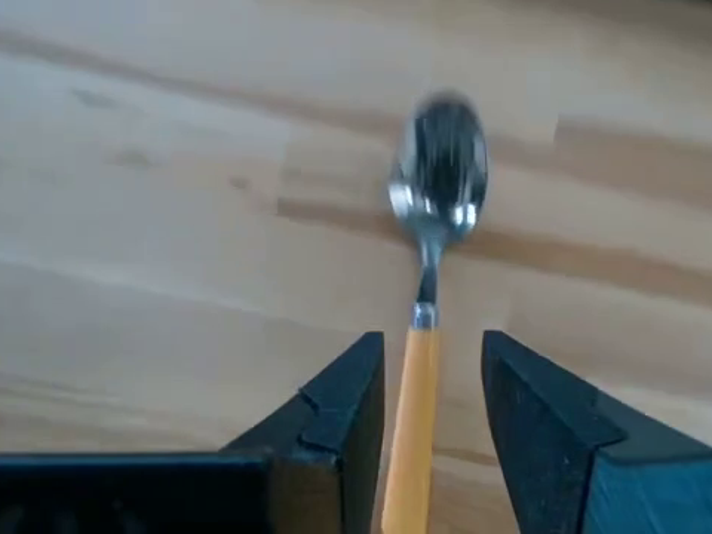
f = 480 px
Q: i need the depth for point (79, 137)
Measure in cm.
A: approximately 22.0 centimetres
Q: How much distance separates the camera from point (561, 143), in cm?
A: approximately 21.6 centimetres
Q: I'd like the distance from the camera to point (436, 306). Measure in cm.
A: approximately 21.6 centimetres
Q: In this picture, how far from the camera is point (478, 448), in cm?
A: approximately 21.6 centimetres
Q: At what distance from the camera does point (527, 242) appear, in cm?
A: approximately 21.6 centimetres
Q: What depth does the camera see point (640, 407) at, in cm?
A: approximately 21.5 centimetres
